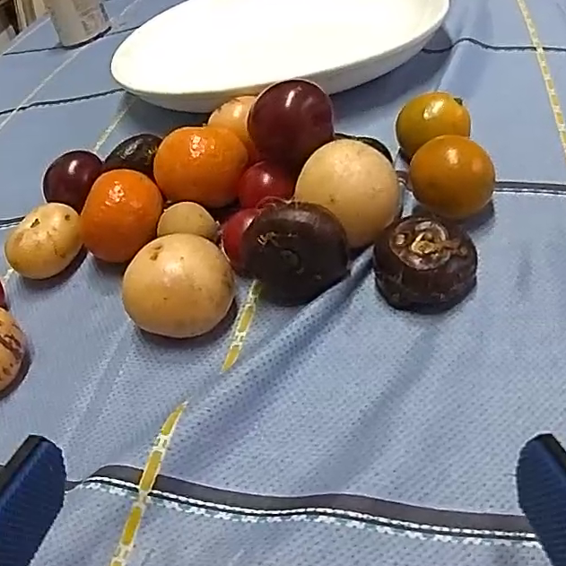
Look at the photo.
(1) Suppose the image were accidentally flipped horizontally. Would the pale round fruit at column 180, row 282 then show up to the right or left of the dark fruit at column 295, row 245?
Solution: right
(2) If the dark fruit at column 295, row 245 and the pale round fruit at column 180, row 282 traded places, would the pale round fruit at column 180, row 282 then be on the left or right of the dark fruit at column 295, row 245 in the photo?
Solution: right
